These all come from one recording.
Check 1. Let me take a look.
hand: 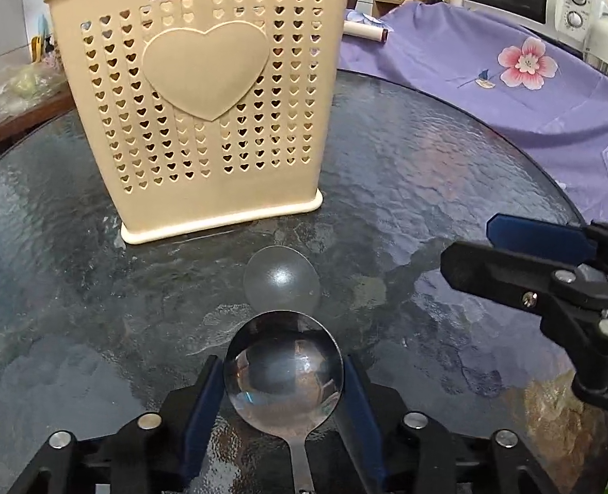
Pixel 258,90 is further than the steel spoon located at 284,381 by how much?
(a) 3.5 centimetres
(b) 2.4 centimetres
(a) 3.5 centimetres
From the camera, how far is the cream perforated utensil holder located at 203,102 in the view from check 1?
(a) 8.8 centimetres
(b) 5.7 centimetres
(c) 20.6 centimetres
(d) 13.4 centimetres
(d) 13.4 centimetres
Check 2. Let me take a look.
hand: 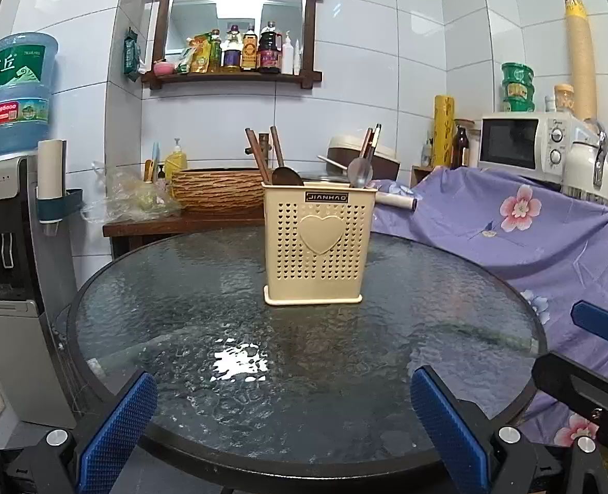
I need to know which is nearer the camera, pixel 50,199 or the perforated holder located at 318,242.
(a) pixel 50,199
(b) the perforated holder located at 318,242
(b) the perforated holder located at 318,242
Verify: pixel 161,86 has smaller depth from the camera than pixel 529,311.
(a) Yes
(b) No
(b) No
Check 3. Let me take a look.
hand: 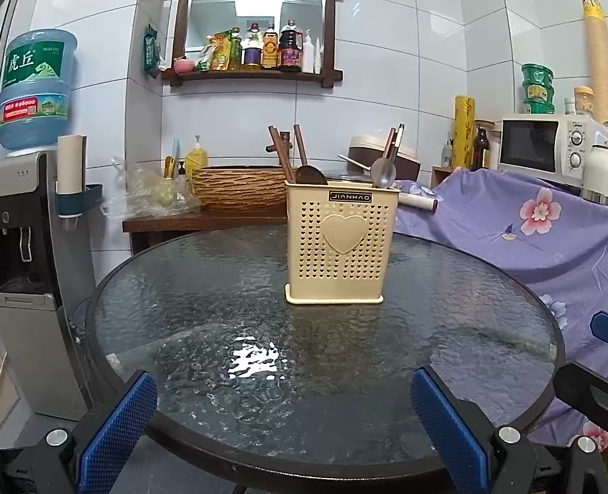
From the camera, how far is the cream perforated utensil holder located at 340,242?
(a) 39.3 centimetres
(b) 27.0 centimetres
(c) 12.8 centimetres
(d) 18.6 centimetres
(a) 39.3 centimetres
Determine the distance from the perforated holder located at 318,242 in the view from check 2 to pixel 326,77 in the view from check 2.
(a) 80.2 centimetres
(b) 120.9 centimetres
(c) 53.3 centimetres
(b) 120.9 centimetres
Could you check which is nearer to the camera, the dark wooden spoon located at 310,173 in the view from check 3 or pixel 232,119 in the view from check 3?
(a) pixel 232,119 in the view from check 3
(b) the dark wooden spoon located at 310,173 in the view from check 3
(b) the dark wooden spoon located at 310,173 in the view from check 3
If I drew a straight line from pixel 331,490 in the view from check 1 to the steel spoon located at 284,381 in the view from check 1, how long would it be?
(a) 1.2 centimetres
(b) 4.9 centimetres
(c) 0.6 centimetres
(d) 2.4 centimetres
(b) 4.9 centimetres
